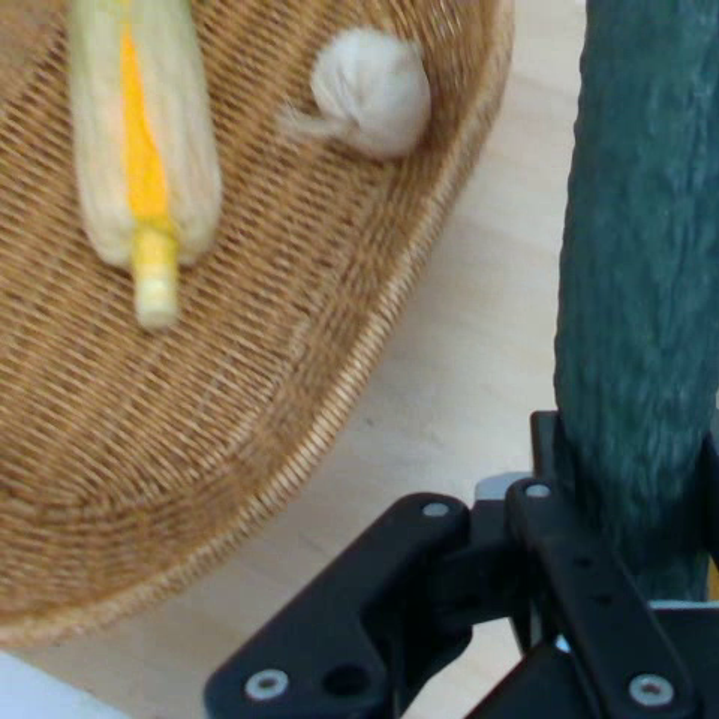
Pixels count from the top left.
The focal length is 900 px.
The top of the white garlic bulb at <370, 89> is 0.056 m above the table.
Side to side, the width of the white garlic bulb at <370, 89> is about 0.049 m.
